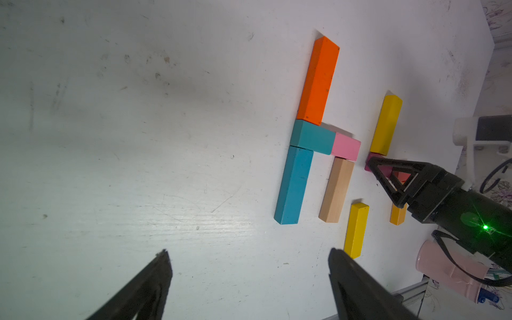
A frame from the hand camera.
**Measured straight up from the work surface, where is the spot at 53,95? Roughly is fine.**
0.00 m

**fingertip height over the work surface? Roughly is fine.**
0.10 m

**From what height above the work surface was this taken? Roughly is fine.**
0.17 m

